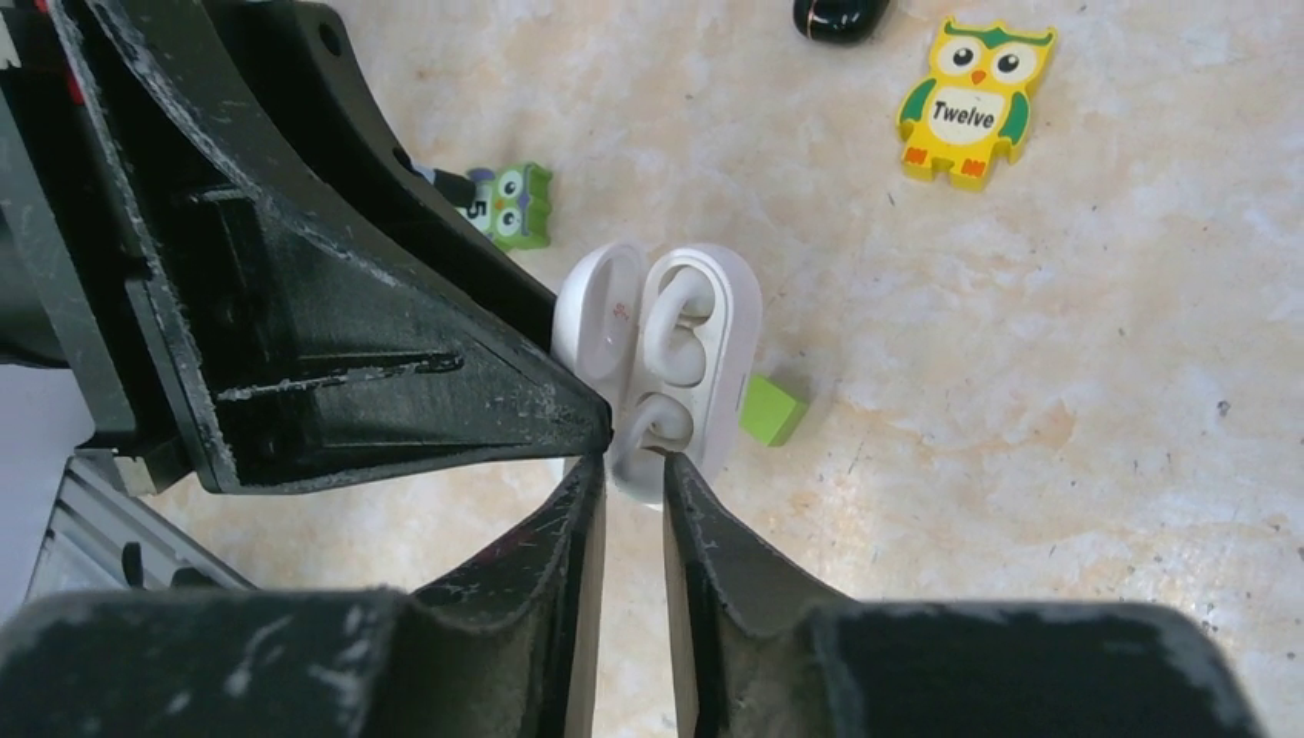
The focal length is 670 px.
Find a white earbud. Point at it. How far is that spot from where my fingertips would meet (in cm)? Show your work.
Where the fingertips would meet: at (634, 465), depth ≈ 14.9 cm
White earbud: at (672, 346), depth ≈ 15.0 cm
Ahead = object depth - fingertip depth = 15.0 - 14.9 = 0.1 cm
Right of the fingertips ≈ 0.9 cm
Down from the fingertips ≈ -2.6 cm
Distance = √(ahead² + right² + down²) = √(0.1² + 0.9² + (-2.6)²) = 2.8 cm
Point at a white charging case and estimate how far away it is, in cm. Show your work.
Position in the image: (609, 291)
Edge pixels: (653, 505), (657, 262)
Span in pixels = √((657 - 653)² + (505 - 262)²) = 243 px
True span ≈ 5.7 cm
Distance = focal length × true span / span in pixels = 670 × 5.7 / 243 = 15.7 cm
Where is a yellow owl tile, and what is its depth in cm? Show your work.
Position in the image: (966, 108)
Edge pixels: (917, 84), (1030, 115)
Span in pixels = √((1030 - 917)² + (115 - 84)²) = 117 px
True span ≈ 5.0 cm
Distance = focal length × true span / span in pixels = 670 × 5.0 / 117 = 28.6 cm
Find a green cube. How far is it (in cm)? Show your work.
Position in the image: (772, 408)
Edge pixels: (752, 434), (782, 389)
Span in pixels = √((782 - 752)² + (434 - 389)²) = 54 px
True span ≈ 2.5 cm
Distance = focal length × true span / span in pixels = 670 × 2.5 / 54 = 31.0 cm
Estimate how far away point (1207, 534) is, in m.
0.25
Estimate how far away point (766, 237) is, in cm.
34.3
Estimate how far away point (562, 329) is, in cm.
14.4
